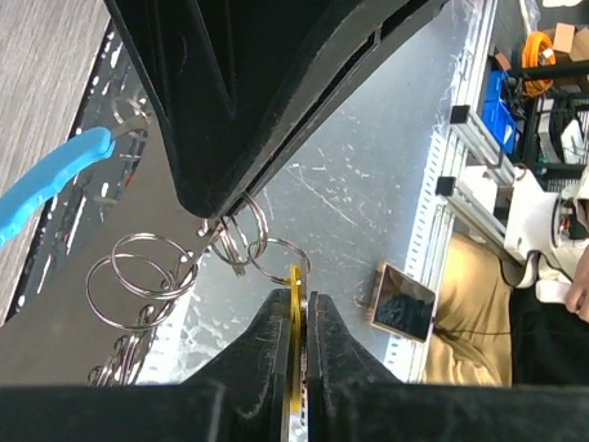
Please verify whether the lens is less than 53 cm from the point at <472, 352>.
No.

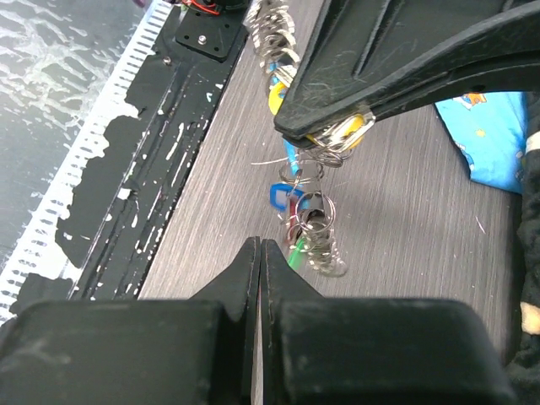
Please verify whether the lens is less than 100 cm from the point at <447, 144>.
Yes.

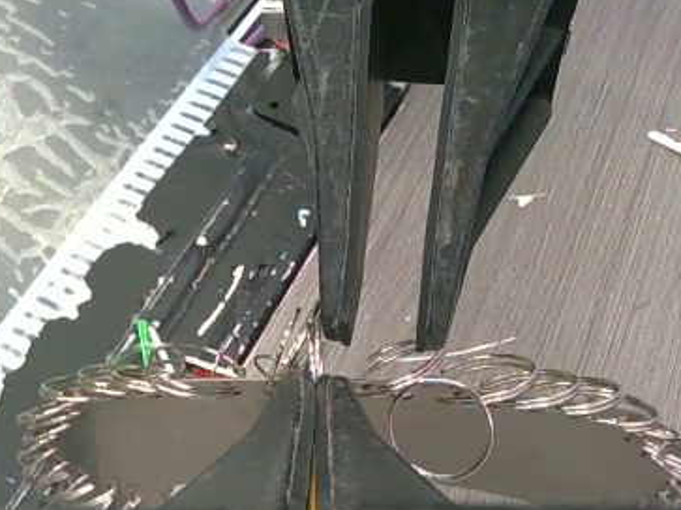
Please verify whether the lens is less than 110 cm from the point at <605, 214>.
Yes.

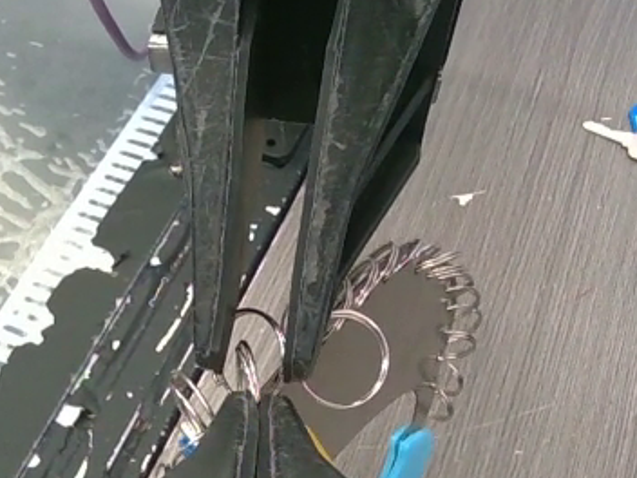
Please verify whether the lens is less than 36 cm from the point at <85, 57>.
No.

